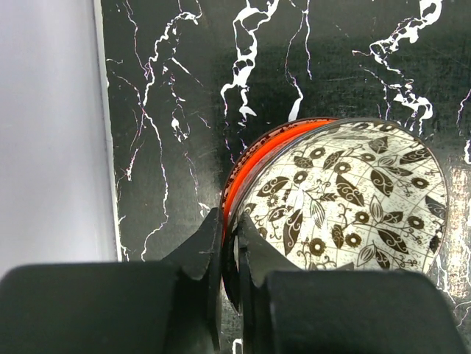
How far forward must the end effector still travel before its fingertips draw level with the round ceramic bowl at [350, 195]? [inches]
0.7 in
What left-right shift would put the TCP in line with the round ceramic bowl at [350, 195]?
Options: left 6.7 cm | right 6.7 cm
right 6.7 cm
